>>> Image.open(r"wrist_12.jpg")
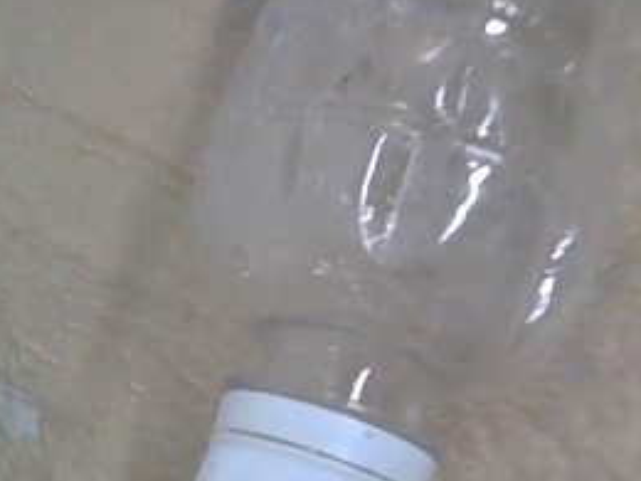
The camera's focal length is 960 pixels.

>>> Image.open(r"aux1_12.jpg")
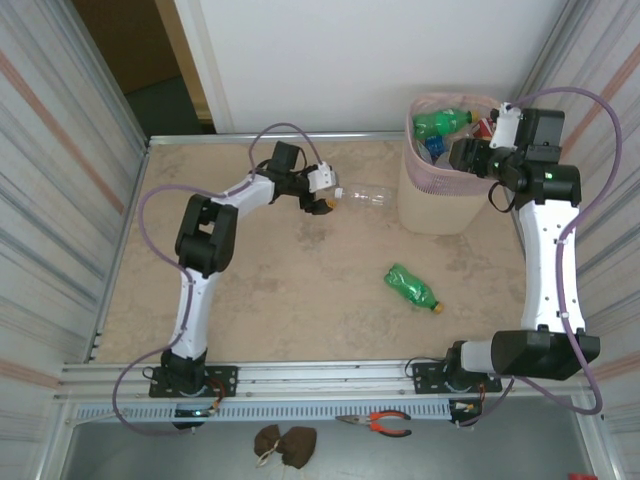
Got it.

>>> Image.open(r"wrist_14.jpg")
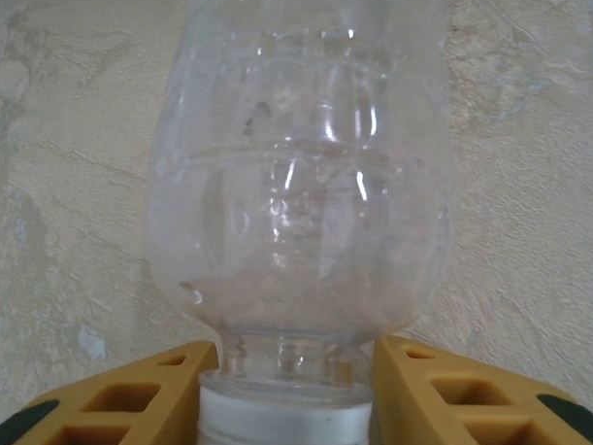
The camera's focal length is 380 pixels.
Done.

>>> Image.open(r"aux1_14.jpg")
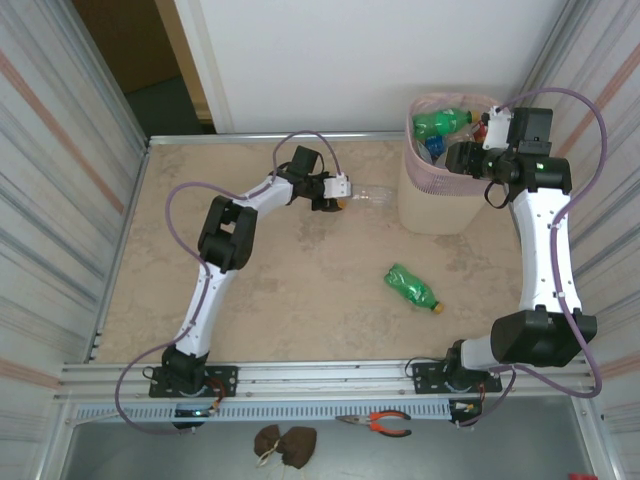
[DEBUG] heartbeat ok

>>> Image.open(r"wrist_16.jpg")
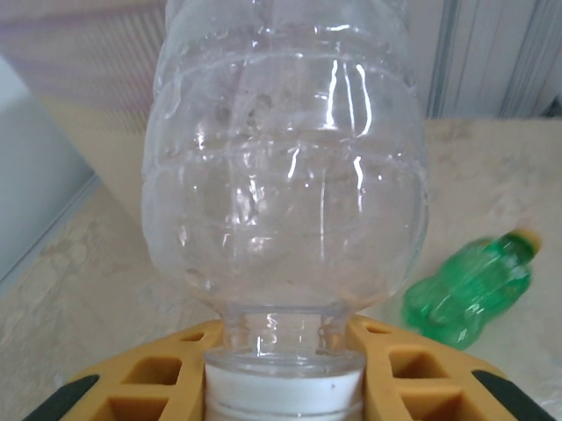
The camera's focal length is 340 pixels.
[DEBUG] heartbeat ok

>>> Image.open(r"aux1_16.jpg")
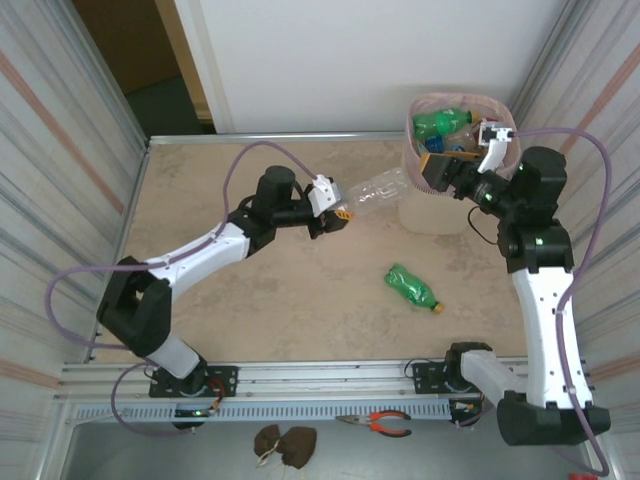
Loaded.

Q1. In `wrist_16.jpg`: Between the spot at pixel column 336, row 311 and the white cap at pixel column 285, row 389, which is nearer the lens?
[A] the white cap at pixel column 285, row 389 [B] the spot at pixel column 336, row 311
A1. A

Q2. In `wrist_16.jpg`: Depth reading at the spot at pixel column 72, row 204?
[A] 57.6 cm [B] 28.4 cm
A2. A

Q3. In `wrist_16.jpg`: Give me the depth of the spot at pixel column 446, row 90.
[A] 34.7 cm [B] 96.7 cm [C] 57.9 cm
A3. C

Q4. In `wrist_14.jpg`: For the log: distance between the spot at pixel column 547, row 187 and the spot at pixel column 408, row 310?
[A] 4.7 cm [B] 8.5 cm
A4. A

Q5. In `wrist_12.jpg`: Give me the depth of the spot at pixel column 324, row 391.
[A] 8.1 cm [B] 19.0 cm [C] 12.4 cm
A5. C

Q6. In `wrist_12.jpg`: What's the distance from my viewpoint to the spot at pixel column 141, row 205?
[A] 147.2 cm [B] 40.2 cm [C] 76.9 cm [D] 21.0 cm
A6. D

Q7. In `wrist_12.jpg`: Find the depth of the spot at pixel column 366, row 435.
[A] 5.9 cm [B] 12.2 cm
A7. B

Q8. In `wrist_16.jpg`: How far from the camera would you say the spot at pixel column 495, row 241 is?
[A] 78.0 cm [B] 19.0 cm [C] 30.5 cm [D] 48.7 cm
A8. C

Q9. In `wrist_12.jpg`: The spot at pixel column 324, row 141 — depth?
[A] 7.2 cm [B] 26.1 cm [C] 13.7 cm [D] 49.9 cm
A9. C

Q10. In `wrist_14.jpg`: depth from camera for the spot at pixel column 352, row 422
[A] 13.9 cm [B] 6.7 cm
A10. B

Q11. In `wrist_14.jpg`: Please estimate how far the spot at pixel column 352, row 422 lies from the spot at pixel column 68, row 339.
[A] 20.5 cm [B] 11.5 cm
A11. B

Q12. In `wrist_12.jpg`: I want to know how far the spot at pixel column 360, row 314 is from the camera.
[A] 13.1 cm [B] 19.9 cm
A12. A

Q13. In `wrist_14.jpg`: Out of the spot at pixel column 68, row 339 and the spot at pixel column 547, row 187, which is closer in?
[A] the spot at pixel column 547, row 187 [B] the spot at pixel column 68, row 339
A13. A

